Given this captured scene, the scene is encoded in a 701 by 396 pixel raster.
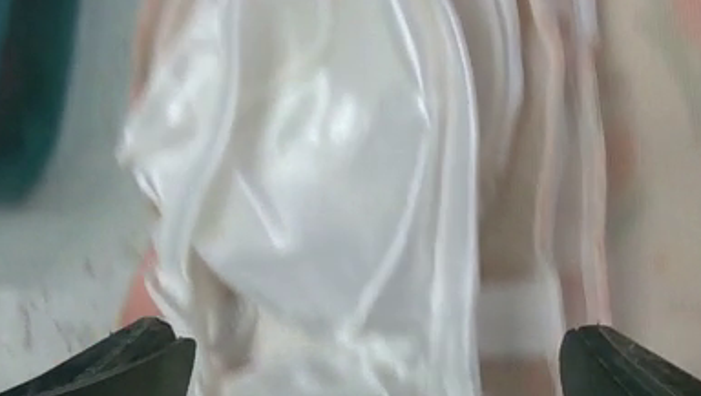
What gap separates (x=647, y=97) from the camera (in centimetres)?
23.9

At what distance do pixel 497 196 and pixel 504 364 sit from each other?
55mm

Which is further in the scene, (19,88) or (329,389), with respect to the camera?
(19,88)

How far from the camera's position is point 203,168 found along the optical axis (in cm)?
26.6

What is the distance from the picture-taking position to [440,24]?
0.226 metres

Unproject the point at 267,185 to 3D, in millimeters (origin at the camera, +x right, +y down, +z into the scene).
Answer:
(-26, -4, 255)

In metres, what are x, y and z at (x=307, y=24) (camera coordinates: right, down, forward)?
(-0.013, -0.054, 0.252)

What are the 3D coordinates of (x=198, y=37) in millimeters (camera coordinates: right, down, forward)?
(-51, -54, 274)

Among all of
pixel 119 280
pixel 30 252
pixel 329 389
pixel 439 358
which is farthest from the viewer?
pixel 30 252

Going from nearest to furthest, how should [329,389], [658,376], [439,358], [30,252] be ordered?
[658,376], [439,358], [329,389], [30,252]

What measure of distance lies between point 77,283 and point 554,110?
0.743 feet

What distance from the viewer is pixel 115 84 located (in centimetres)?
35.6

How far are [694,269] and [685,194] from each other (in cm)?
2.2

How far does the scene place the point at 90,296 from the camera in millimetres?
356

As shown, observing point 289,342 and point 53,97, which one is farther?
point 53,97

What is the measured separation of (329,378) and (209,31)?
0.122 metres

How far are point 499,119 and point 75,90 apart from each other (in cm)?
21.1

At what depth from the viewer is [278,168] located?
0.833 feet

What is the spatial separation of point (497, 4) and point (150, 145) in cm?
12.7

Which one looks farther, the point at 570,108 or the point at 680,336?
the point at 570,108

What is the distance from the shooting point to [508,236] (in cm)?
25.8

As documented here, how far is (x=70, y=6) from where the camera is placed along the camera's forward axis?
1.212 feet

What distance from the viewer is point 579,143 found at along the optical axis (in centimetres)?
24.8
